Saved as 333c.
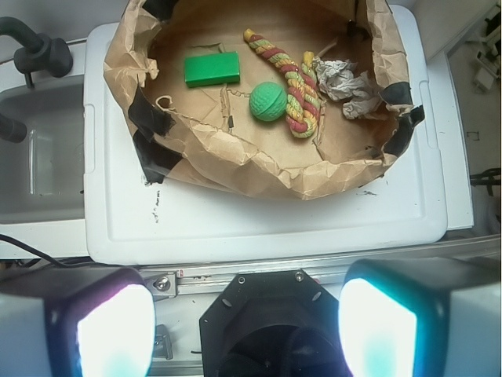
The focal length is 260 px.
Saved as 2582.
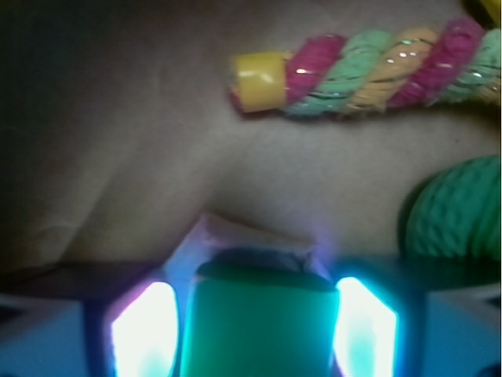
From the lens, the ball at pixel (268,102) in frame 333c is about 10.4 in away.
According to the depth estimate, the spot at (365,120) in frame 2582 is 2.5 in from the camera.
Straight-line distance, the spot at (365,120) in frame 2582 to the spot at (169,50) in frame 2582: 2.1 in.
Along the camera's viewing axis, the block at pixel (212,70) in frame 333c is 11.3 in out.
